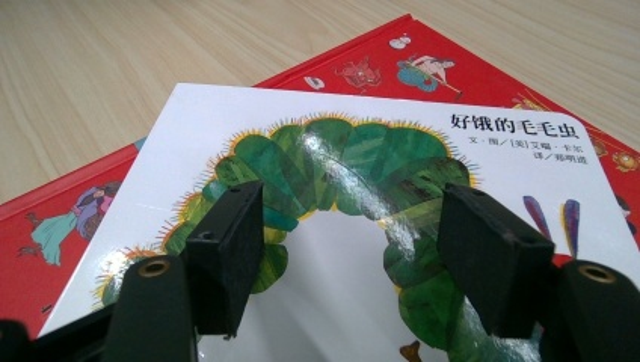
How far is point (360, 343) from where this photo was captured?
0.298ft

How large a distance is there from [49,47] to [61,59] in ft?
0.063

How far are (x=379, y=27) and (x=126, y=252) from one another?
0.586ft

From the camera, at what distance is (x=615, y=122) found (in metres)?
0.164

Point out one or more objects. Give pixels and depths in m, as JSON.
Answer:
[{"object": "white caterpillar book", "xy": [363, 172], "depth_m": 0.122}, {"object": "red book", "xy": [77, 219], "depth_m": 0.131}]

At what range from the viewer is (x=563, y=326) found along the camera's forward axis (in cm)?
5.4

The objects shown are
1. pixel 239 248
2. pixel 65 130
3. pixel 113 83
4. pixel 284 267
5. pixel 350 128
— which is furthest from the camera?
pixel 113 83

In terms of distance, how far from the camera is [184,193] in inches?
4.63

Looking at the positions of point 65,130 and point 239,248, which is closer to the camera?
point 239,248

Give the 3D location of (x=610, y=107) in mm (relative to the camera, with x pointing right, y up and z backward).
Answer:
(152, 38, -170)

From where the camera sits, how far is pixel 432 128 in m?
0.134

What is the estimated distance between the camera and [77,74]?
0.200 m

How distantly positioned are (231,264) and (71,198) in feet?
0.379

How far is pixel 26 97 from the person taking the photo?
19.0 cm

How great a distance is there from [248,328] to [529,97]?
0.164 m

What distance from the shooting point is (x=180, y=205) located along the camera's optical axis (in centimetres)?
11.5

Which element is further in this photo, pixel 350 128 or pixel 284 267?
pixel 350 128

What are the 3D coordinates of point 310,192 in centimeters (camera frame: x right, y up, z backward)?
(-0.3, -0.4, -11.7)
